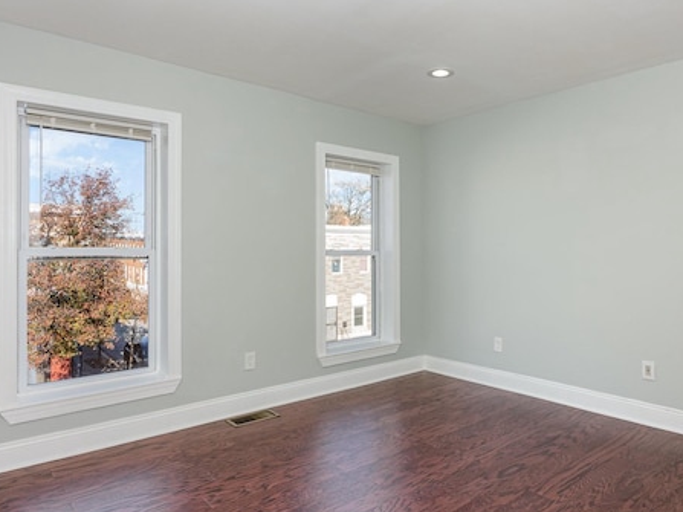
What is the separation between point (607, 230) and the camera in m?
3.54

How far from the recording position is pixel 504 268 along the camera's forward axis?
14.1 feet

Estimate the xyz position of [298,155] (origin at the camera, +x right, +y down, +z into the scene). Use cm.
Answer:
(-34, -84, 418)

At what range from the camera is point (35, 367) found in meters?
3.27

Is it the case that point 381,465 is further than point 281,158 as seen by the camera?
No

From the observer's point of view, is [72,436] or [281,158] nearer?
[72,436]

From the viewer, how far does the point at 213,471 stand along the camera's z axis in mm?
2909

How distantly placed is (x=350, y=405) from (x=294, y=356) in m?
0.61

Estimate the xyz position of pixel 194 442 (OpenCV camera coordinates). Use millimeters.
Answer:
(-929, 1200, 3351)

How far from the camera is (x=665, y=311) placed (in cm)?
321

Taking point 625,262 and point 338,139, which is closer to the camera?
point 625,262

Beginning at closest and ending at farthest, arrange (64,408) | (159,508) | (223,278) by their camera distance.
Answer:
(159,508) < (64,408) < (223,278)

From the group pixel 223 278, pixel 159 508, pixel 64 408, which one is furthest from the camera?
pixel 223 278

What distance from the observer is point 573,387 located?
3762 mm

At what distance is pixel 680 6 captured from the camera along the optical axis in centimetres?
242

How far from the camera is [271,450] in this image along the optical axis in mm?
3168

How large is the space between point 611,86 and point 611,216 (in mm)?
975

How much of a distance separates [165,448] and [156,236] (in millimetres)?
1410

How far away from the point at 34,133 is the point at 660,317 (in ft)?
13.8

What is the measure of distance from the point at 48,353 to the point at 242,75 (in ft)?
7.39

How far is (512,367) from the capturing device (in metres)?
4.23

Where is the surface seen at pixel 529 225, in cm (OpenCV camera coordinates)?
(161, -26, 408)

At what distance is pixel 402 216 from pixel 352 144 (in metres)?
0.90
